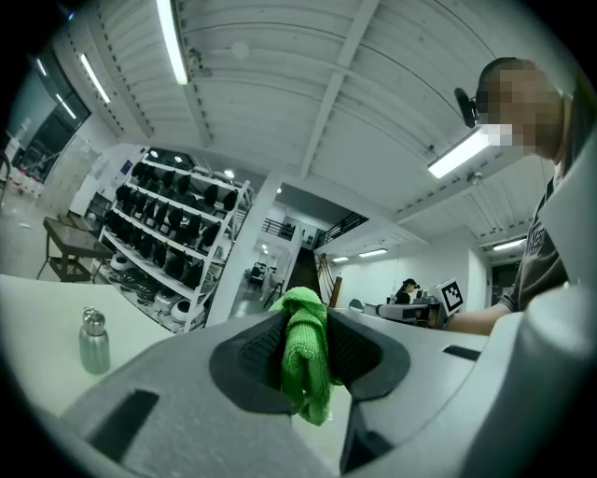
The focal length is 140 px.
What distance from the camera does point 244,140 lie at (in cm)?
203.4

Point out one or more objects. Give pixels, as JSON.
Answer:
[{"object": "bottle", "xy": [93, 342]}, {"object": "cloth", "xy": [303, 367]}]

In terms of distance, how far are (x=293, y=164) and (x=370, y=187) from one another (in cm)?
140.4

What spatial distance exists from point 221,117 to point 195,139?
982 millimetres

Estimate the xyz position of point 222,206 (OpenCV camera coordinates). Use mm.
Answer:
(-1076, -420, 1683)

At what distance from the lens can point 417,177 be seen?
1656 millimetres

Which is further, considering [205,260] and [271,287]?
[271,287]

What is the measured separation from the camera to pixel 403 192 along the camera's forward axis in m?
2.035

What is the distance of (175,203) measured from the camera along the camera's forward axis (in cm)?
130.5

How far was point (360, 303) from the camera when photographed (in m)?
3.748

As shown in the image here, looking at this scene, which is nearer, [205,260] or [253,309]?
[205,260]

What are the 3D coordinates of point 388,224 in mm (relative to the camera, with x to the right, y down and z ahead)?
(1732, -292, 2660)

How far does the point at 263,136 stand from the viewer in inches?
74.70

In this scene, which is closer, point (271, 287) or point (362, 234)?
point (271, 287)

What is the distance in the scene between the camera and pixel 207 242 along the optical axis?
51.12 inches

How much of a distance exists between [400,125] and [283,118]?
1450 mm

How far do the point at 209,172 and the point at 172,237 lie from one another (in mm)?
1029

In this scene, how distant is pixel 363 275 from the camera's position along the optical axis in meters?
4.743
